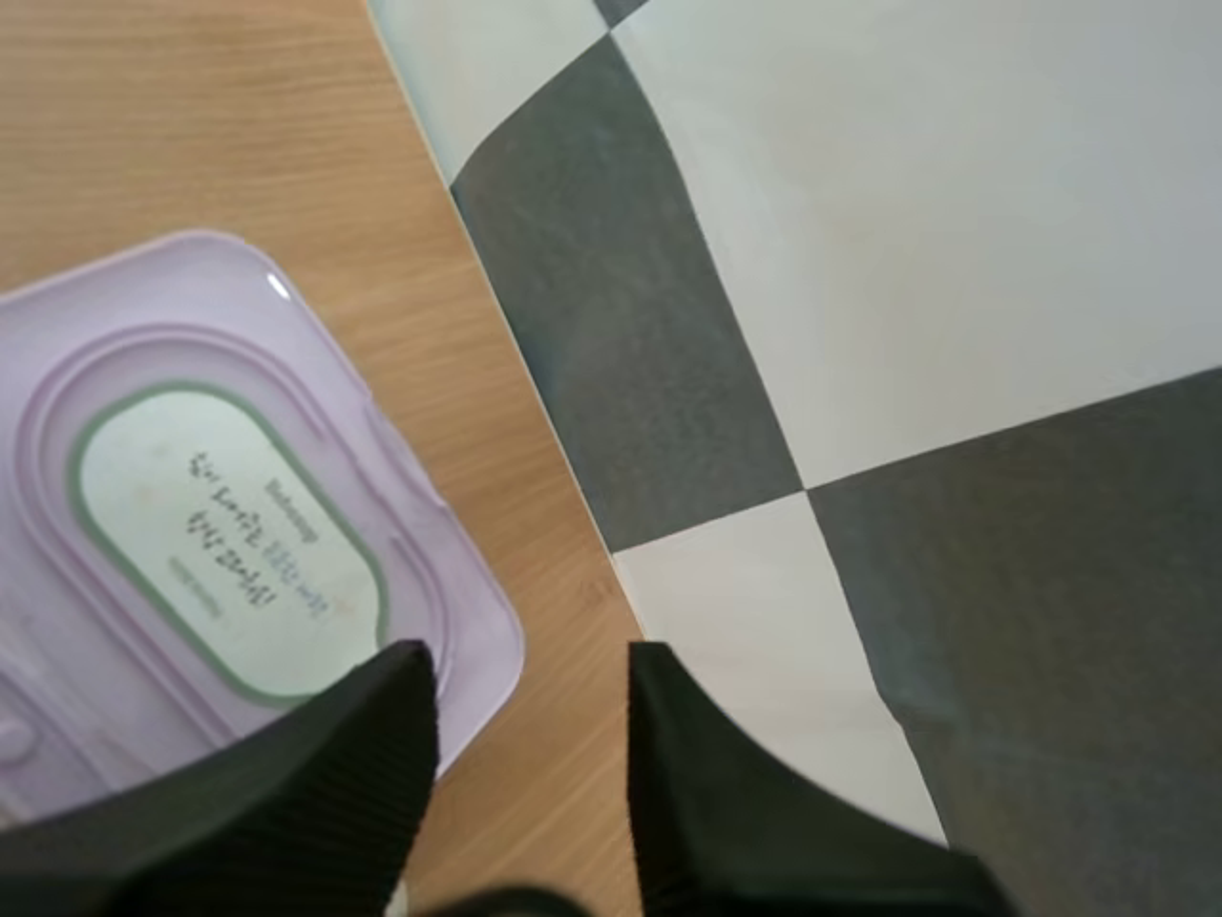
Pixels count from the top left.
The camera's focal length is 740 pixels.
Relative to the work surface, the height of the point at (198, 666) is 2.7 inches.
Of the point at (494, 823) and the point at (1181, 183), the point at (494, 823) is lower.
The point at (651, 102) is 3.5 inches above the work surface.
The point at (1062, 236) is 6.9 inches above the work surface.
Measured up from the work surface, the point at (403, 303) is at 0.0 inches.
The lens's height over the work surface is 8.4 inches.
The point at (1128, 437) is 6.9 inches above the work surface.
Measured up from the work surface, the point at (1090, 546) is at 6.3 inches.
